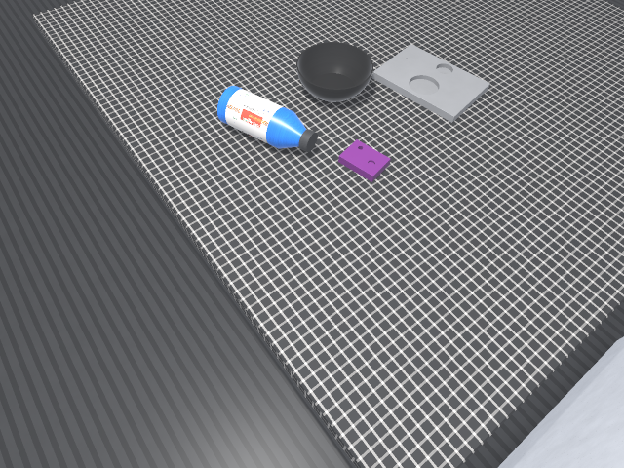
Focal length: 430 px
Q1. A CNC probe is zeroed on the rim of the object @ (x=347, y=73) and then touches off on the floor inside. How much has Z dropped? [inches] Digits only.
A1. 1.6

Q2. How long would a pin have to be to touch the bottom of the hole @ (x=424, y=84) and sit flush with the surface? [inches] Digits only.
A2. 0.3

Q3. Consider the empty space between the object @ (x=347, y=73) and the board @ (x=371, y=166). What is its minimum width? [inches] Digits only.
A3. 3.0

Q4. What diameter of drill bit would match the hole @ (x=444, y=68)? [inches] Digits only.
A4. 1.1

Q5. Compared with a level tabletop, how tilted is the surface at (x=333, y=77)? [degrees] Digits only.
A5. 2

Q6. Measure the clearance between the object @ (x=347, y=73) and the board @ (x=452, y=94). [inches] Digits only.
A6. 0.9

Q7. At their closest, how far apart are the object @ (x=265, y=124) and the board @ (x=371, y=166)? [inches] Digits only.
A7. 1.5

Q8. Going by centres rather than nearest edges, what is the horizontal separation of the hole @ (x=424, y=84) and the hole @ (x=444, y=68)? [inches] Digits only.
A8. 2.4

